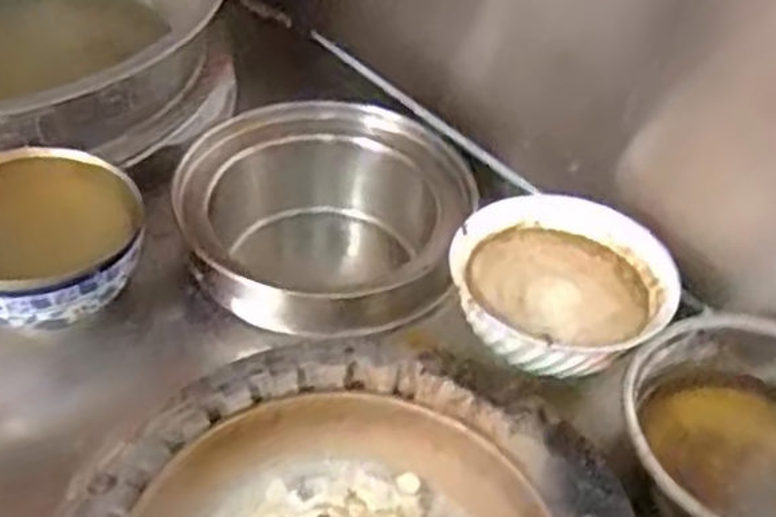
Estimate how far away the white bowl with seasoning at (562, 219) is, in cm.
77.8
